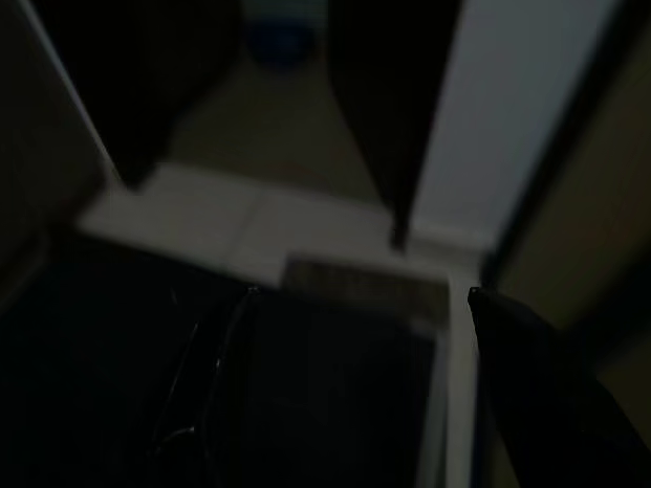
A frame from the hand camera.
> Distance of the surface at [233, 307] from the lens? I need it in m.
Maybe 0.094 m.
> how much further back is the surface at [453, 361] compared to the surface at [479, 35]
I need it in m.
Around 0.247 m deeper.
> how far away is the surface at [414, 262] from the camera in this shot
I need it in m.
It's 1.083 m away.
> Depth-wise, which is further back, the surface at [4, 292] or the surface at [431, 117]?
The surface at [4, 292] is further away.
> How far from the camera would you say the surface at [461, 381] is? I need it in m.
0.885 m or so.
> How far apart are the surface at [414, 262] and the surface at [4, 292] in real space, point to point? I need it in m.
I get 0.971 m.
